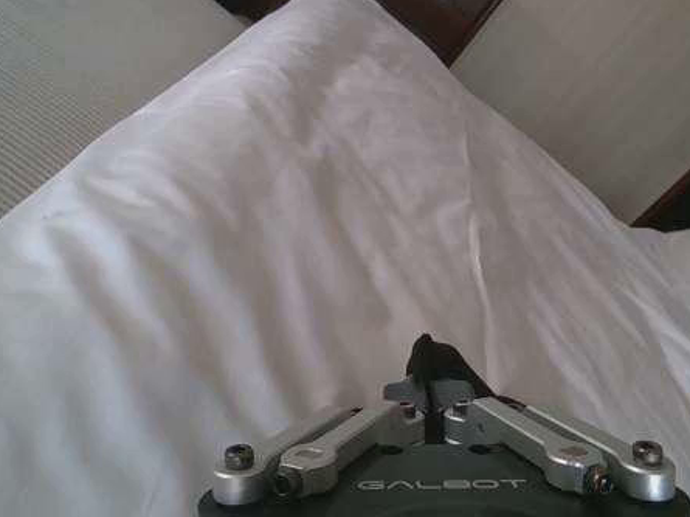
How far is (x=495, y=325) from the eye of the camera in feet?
1.710

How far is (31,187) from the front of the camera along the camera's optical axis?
594 mm

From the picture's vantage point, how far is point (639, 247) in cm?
139.2

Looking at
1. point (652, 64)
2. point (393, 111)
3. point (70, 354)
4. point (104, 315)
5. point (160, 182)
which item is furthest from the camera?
point (652, 64)

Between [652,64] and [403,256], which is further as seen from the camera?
[652,64]

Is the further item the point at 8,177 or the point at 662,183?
the point at 662,183

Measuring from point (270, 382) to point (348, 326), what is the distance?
0.102m

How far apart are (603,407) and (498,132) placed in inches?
30.08

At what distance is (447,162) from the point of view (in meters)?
0.805

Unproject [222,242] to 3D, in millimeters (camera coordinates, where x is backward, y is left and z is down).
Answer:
(-387, 75, -10)

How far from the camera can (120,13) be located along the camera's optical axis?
0.987 meters

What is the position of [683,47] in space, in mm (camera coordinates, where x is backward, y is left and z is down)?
(-3123, -1808, -1130)

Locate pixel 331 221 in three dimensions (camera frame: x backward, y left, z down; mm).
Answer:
(-495, 10, -30)

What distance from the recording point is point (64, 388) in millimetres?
248

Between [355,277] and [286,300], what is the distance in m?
0.084

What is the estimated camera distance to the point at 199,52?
1.065 meters

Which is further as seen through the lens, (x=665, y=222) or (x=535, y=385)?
(x=665, y=222)

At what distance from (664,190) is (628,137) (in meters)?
0.418

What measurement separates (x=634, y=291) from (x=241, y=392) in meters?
0.862

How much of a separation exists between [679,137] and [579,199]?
8.571 ft

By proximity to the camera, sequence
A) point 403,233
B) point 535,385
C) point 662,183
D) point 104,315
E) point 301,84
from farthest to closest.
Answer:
point 662,183
point 301,84
point 403,233
point 535,385
point 104,315

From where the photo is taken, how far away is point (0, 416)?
0.228m

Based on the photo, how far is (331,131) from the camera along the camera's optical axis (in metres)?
0.675
